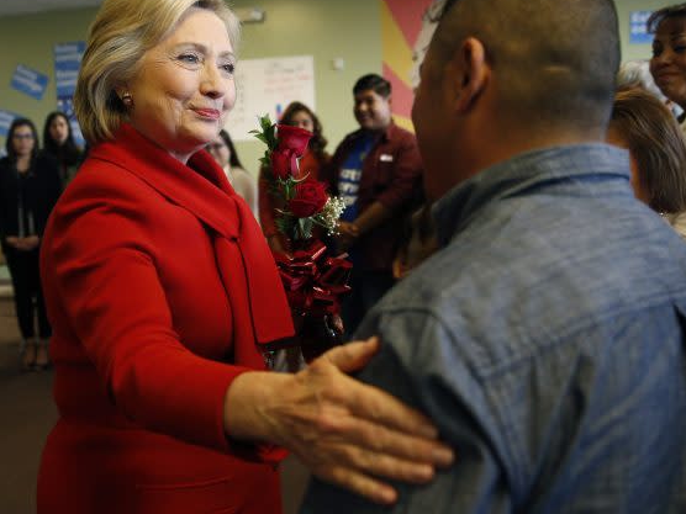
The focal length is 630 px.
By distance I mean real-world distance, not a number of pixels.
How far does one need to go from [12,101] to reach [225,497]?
26.7 ft

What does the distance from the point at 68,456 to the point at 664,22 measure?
81.7 inches

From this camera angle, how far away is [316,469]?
65 centimetres

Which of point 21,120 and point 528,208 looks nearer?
point 528,208

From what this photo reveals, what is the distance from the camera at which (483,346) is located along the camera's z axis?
0.54m

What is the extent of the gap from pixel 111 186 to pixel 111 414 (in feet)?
1.26

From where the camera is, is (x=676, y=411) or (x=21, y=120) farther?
(x=21, y=120)

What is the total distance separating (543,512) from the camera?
562 millimetres

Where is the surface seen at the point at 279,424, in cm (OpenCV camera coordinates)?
(-7, 19, 72)

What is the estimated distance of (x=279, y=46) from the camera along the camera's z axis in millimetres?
6961

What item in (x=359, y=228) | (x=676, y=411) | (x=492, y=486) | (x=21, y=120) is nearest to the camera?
(x=492, y=486)

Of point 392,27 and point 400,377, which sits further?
point 392,27

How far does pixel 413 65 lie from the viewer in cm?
669

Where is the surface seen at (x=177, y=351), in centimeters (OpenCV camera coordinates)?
(-22, 13, 84)

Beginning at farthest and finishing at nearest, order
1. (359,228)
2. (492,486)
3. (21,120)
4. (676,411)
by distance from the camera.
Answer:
1. (21,120)
2. (359,228)
3. (676,411)
4. (492,486)

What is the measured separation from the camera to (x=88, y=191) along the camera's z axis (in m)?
1.00

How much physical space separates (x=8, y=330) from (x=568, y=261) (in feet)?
20.2

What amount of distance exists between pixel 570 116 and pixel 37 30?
8.44 meters

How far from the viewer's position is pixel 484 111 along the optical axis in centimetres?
68

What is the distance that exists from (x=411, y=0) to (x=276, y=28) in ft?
4.94

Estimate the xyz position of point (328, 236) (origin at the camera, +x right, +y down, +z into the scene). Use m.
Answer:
(-0.03, -0.05, 1.51)

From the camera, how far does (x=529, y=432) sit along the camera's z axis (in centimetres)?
55

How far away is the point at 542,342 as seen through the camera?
55 centimetres
